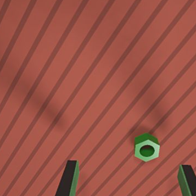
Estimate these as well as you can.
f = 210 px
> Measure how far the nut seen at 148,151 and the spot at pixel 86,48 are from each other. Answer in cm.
8.4 cm.
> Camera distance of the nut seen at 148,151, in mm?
152 mm.
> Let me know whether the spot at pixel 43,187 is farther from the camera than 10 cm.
Yes.
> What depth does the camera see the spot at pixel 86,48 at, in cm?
12.7 cm.
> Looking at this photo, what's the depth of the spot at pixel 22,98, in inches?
5.7 in.
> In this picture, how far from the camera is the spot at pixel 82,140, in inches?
6.2 in.
